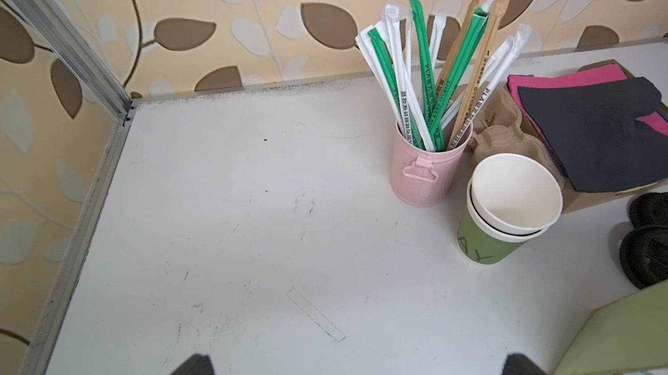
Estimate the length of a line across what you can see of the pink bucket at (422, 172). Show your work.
Physical span ≈ 8.3 cm
Opposite edges: (392, 161), (456, 167)
Apparent span = √((456 - 392)² + (167 - 161)²) = 64 px
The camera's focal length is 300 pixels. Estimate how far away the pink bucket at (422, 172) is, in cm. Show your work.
Depth = focal length × physical span / apparent span = 300 × 8.3 / 64 = 38.9 cm
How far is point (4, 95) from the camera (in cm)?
41.2
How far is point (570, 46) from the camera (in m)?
0.652
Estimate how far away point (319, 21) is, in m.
0.540
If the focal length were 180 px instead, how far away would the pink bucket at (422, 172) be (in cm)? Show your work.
Depth = focal length × physical span / apparent span = 180 × 8.3 / 64 = 23.3 cm
